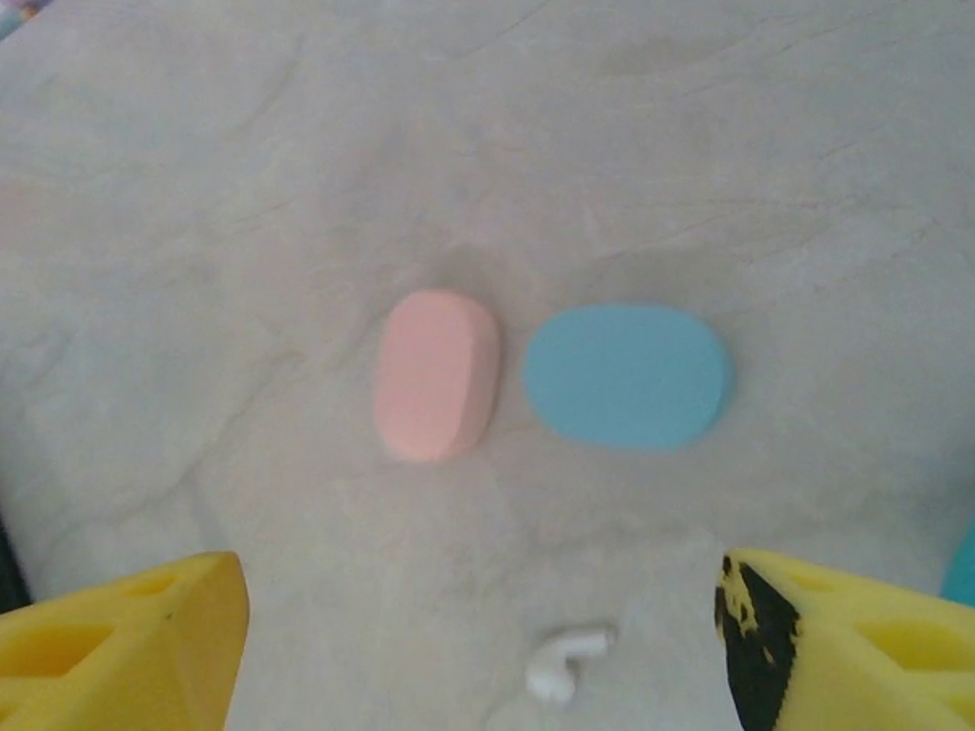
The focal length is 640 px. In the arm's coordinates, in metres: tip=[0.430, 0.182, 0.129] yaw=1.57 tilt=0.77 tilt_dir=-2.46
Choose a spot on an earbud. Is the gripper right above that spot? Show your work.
Earbud: pixel (566, 662)
Going straight down, the gripper lands at: (680, 496)
Gap right in the image ≈ -0.039 m
Gap up in the image ≈ -0.056 m
Image right, in the arm's axes = (cos(yaw), sin(yaw)) = (cos(1.57), sin(1.57)) = (0.001, 1.000)
Image up, in the arm's axes = (-sin(yaw), cos(yaw)) = (-1.000, 0.001)
Move = gap right × image right + gap up × image up = -0.039 × (0.001, 1.000) + (-0.056) × (-1.000, 0.001) = (0.056, -0.039) m
New position = tip + move = (0.430, 0.182) + (0.056, -0.039) = (0.486, 0.143) m
Distance to move = √(0.056² + (-0.039)²) = 0.068 m
Lined up (within 0.02 m)? 0.068 ≥ 0.02, so no
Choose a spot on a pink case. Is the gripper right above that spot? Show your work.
Pink case: pixel (435, 374)
Going straight down, the gripper lands at: (680, 496)
Gap right in the image ≈ -0.073 m
Gap up in the image ≈ 0.039 m
Image right, in the arm's axes = (cos(yaw), sin(yaw)) = (cos(1.57), sin(1.57)) = (0.001, 1.000)
Image up, in the arm's axes = (-sin(yaw), cos(yaw)) = (-1.000, 0.001)
Move = gap right × image right + gap up × image up = -0.073 × (0.001, 1.000) + 0.039 × (-1.000, 0.001) = (-0.039, -0.073) m
New position = tip + move = (0.430, 0.182) + (-0.039, -0.073) = (0.391, 0.109) m
Distance to move = √((-0.039)² + (-0.073)²) = 0.083 m
Lined up (within 0.02 m)? 0.083 ≥ 0.02, so no
